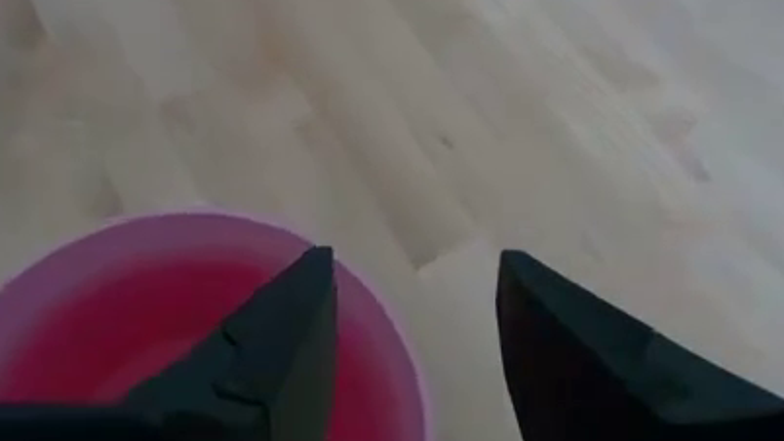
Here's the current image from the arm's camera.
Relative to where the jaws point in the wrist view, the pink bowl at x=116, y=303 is 6.8cm down.
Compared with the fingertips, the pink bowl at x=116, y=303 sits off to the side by 9.5cm left.
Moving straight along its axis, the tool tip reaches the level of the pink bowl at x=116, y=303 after 10.0cm.
